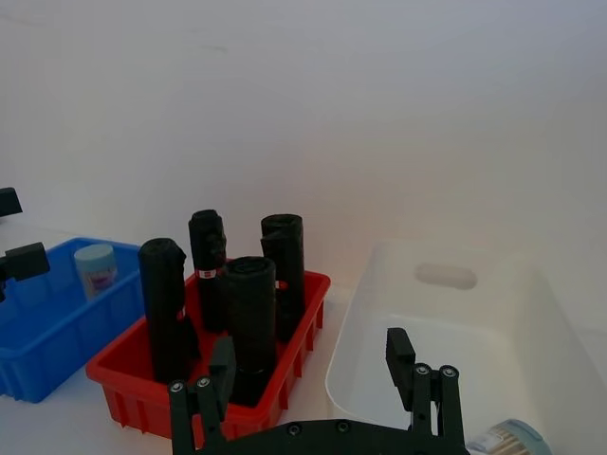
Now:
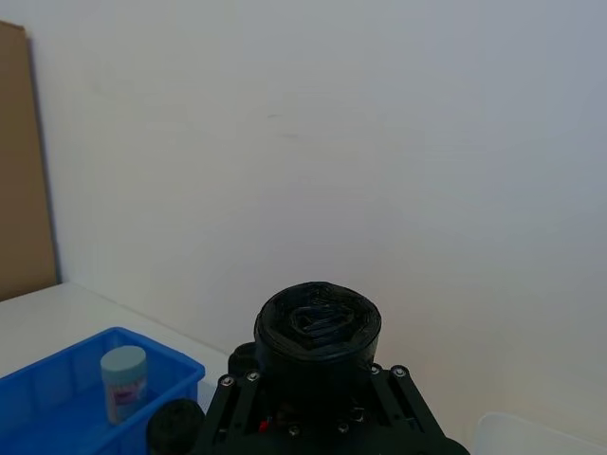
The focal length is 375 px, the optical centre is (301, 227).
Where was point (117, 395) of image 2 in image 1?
[94, 281]
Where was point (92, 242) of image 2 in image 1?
[29, 177]
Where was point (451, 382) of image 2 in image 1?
[359, 232]
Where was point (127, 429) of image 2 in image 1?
[112, 293]
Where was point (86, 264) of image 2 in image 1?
[26, 201]
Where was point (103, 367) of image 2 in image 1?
[78, 259]
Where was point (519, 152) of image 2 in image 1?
[387, 44]
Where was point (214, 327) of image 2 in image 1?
[166, 233]
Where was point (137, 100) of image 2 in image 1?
[54, 25]
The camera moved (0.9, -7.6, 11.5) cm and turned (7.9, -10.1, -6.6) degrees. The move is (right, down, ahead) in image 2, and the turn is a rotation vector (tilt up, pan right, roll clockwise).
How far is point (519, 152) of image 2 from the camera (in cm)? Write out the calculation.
Match in image 1: (387, 44)
Lens distortion: small
Without the rotation = (387, 44) rotated by (-7.9, 10.1, 6.6) degrees = (471, 110)
Shift in x = 471 - 519 = -48 px
Pixels from centre = 471 - 301 = 170 px
Depth = (focal length * move right - pixels from centre * move ahead) / shift = (375 * 0.9 - 170 * 11.5) / (-48) = (337.5 - 1955) / (-48) = -1617.5 / (-48) = 33.7 cm
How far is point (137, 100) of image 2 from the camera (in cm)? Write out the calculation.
Match in image 1: (54, 25)
Lens distortion: small
Without the rotation = (54, 25) rotated by (-7.9, 10.1, 6.6) degrees = (169, 82)
Shift in x = 169 - 137 = 32 px
Pixels from centre = 169 - 301 = -132 px
Depth = (focal length * move right - pixels from centre * move ahead) / shift = (375 * 0.9 - (-132) * 11.5) / 32 = (337.5 - (-1518)) / 32 = 1855.5 / 32 = 58.0 cm
